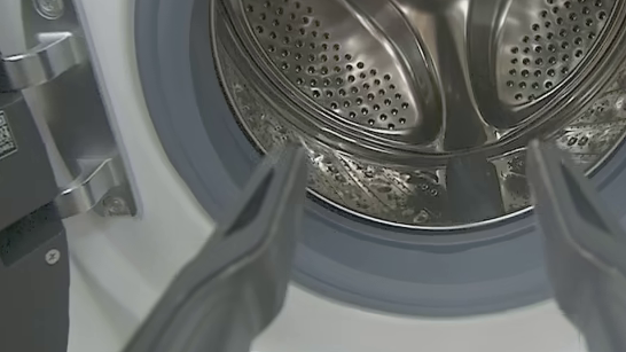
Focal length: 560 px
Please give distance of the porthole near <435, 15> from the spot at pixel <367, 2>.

I'd say 8.2 cm.

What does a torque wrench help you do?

It helps you tighten a nut or bolt to a specific torque.

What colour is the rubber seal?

Bluish grey

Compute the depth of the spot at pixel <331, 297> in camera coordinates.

Roughly 39.9 cm from the viewpoint.

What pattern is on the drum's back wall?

It has clusters of small, round, dark holes in the shiny metal.

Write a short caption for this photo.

A two-fingered gripper reaches toward the open, empty drum of a front-loading washing machine.

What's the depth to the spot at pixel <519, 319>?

It's 38.5 cm away.

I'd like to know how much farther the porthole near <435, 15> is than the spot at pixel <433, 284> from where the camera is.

By about 27.4 cm.

